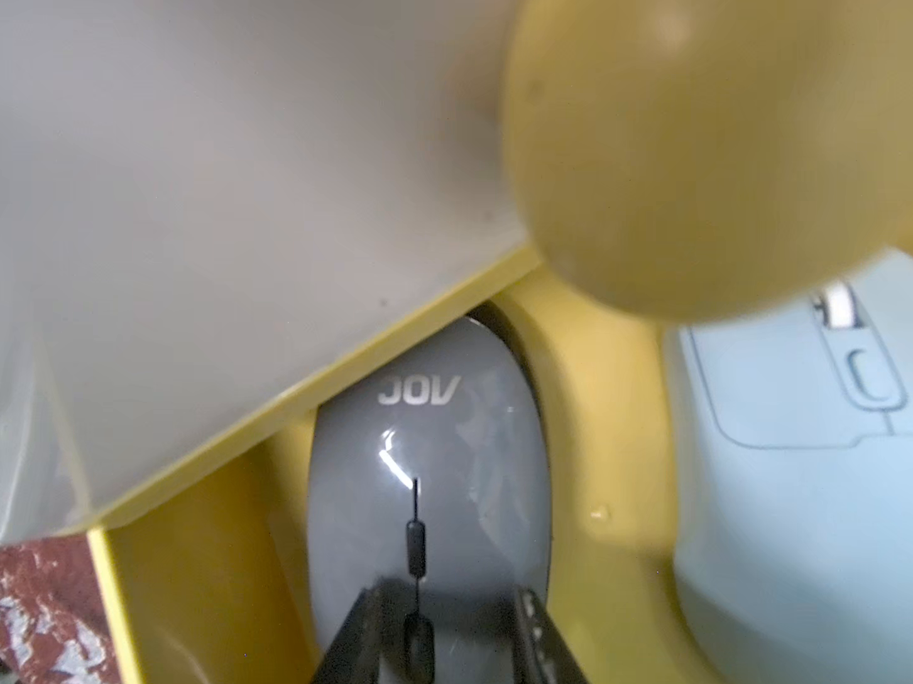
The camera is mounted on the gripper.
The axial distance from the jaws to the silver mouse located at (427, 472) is 0.01 m.
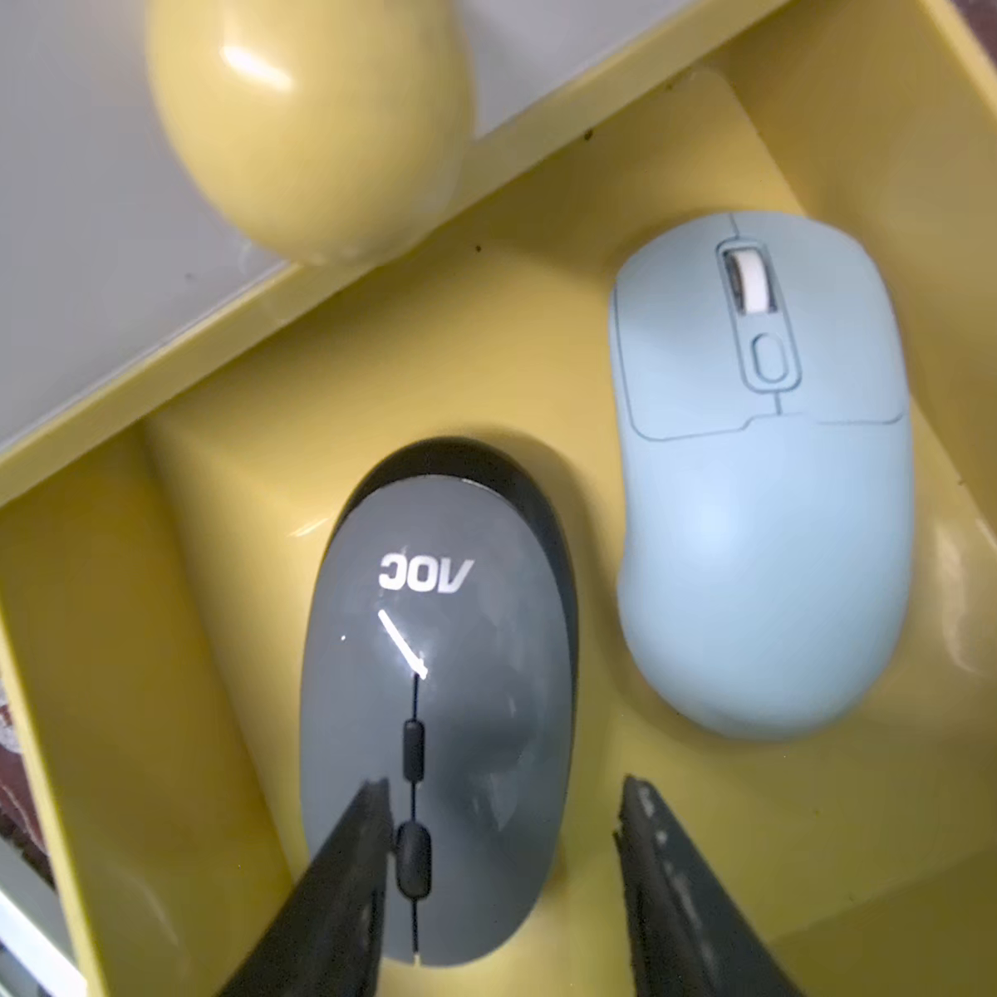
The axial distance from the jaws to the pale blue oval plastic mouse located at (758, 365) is 0.05 m.
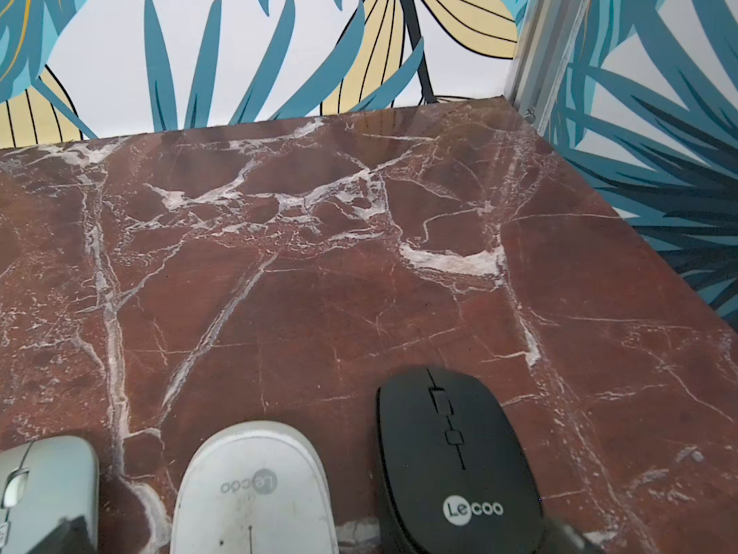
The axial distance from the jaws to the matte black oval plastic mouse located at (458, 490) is 0.05 m.
